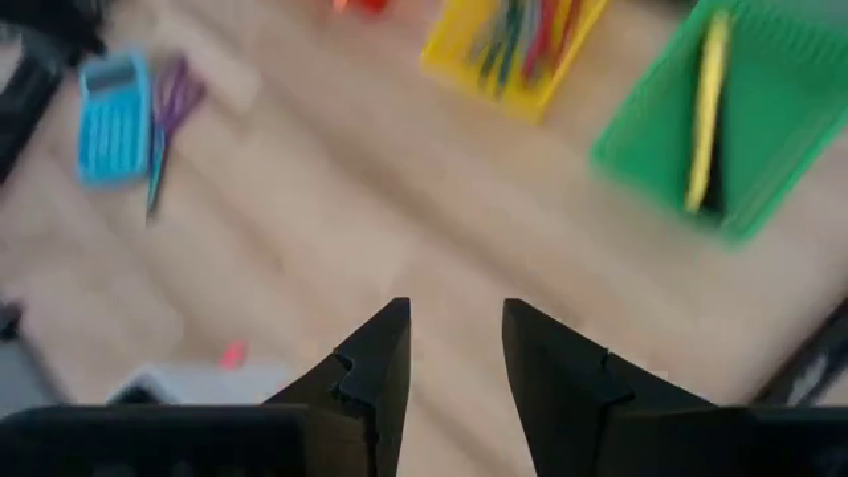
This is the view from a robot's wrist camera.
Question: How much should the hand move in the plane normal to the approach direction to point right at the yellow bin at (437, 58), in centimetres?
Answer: Move 0.4 cm right and 7.2 cm up.

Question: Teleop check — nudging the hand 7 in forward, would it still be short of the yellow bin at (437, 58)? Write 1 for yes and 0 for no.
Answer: 1

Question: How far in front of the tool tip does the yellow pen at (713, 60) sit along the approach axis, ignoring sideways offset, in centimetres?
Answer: 23.6 cm or so.

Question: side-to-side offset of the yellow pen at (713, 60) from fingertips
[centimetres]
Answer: Looks like 20.0 cm right.

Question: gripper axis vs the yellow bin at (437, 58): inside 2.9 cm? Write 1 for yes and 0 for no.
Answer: 0

